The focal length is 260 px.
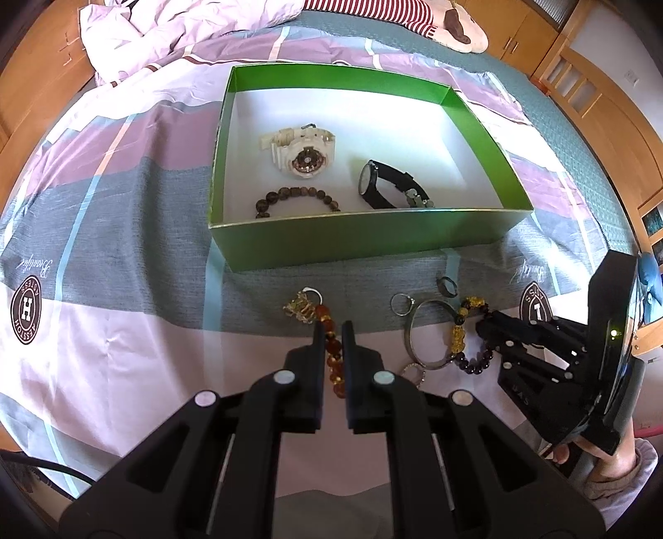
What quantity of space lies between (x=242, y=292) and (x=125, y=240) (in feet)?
0.42

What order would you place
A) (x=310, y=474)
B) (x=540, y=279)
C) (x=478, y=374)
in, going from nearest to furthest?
(x=310, y=474)
(x=478, y=374)
(x=540, y=279)

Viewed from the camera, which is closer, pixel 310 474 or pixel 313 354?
pixel 313 354

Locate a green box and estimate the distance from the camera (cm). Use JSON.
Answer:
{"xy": [365, 245], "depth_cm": 19.0}

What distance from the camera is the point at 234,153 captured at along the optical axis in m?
0.24

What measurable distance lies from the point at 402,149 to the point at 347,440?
0.31 meters

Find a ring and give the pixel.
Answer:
(302, 307)

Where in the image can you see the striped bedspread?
(103, 231)

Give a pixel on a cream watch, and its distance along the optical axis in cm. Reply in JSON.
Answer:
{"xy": [300, 149], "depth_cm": 20.6}

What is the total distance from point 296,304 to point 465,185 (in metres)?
0.25

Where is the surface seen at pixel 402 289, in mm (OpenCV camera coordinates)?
(61, 22, 212)

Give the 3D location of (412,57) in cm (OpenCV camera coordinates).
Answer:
(18.8, -48.3, 42.9)

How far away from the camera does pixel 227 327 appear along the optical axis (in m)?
0.18

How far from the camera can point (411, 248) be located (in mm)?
216

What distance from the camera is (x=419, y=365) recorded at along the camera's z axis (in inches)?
7.48

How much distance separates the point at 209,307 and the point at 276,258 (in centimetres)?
6.5

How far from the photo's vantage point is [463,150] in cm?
27.1

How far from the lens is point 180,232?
0.20 metres

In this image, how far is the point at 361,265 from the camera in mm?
213

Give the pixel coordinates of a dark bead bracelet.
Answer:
(296, 197)

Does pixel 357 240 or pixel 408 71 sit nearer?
pixel 357 240

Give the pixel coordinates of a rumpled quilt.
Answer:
[182,25]

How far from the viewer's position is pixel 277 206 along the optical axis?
22.0 cm
